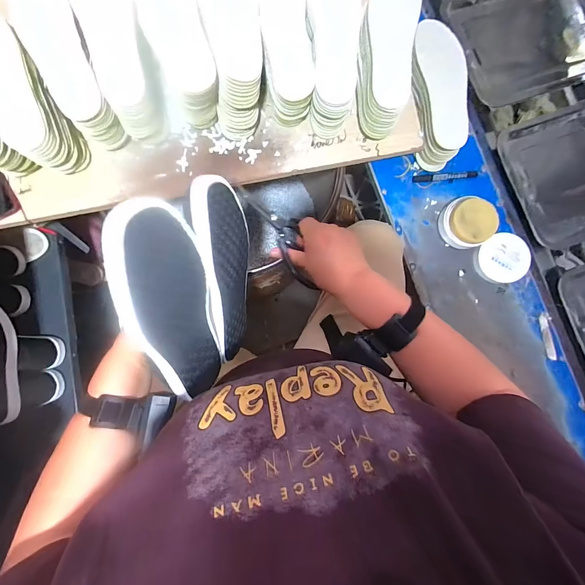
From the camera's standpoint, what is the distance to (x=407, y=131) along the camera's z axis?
0.601m

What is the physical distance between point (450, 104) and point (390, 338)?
52.7 cm

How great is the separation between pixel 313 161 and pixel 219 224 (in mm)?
320

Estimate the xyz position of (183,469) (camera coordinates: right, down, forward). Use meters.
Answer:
(-0.086, 0.139, 0.233)

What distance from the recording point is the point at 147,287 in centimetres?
28.6

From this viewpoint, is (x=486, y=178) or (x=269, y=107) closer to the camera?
(x=269, y=107)

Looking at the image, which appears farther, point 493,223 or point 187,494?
point 493,223

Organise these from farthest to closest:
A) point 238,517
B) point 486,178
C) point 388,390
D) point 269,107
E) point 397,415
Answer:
1. point 486,178
2. point 269,107
3. point 388,390
4. point 397,415
5. point 238,517

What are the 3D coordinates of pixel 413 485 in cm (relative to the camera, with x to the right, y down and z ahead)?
(8.1, 12.9, 19.8)

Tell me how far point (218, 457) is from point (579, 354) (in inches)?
29.09

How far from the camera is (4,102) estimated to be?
456 mm

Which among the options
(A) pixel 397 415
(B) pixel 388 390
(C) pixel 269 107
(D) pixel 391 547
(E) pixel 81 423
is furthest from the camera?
(C) pixel 269 107

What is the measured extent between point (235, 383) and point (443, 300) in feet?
1.637

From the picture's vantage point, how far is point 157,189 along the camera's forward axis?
0.568 m

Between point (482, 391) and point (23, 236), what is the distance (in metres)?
0.989

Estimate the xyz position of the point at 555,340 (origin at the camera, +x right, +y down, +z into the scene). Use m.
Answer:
(0.559, 0.103, 0.629)

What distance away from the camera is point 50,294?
0.735m

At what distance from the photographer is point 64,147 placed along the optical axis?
1.623 ft

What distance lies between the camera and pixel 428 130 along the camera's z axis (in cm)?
58.9

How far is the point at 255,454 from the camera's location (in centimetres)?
24.3

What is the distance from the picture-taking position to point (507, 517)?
17.5 cm

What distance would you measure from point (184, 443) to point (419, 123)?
679 mm

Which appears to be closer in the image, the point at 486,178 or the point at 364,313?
the point at 364,313
